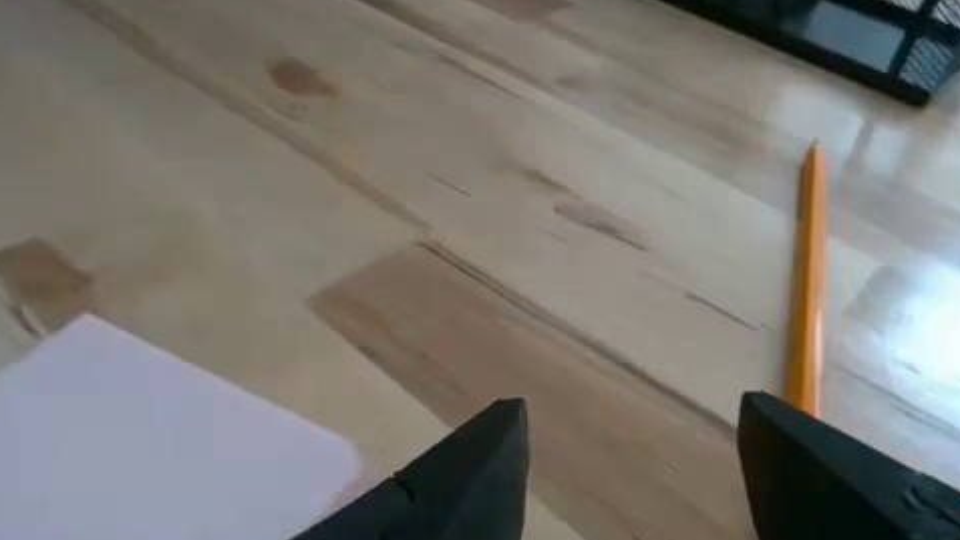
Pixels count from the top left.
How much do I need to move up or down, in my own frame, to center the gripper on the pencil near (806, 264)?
0.001 meters up
